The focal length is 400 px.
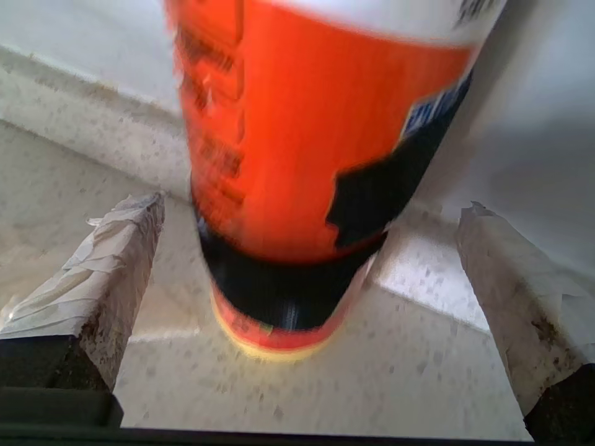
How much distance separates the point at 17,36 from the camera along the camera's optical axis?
0.626 ft

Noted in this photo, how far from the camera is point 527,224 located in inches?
5.77

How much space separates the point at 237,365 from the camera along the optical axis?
16.2 centimetres

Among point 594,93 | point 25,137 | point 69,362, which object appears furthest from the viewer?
point 25,137

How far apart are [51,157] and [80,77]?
0.187 ft

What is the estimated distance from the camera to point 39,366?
6.6 cm

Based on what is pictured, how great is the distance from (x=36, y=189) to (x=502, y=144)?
0.219 metres

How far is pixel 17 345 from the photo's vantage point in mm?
70

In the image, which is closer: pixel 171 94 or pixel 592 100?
pixel 592 100

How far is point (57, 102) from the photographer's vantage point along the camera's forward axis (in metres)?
0.199

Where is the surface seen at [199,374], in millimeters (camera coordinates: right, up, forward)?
(-39, -60, 158)

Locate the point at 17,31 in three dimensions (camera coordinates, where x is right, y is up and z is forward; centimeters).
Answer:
(-13.7, 9.4, 18.9)

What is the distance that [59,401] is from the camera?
59mm

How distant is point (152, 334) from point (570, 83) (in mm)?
166

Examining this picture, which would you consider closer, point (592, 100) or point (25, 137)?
point (592, 100)

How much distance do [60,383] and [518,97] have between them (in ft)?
0.433

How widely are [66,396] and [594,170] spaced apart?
14.5cm

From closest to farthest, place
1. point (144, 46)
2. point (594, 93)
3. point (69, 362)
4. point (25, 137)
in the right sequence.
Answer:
1. point (69, 362)
2. point (594, 93)
3. point (144, 46)
4. point (25, 137)

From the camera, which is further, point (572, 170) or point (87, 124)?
point (87, 124)

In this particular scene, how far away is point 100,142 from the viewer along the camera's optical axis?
0.209m

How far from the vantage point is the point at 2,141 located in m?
0.227

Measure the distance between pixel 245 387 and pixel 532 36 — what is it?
0.481 ft

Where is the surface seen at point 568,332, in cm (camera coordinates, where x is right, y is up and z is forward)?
(5.1, -2.1, 7.9)
